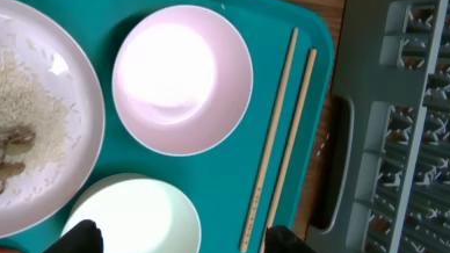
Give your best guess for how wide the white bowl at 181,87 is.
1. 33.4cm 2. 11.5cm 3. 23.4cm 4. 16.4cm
2
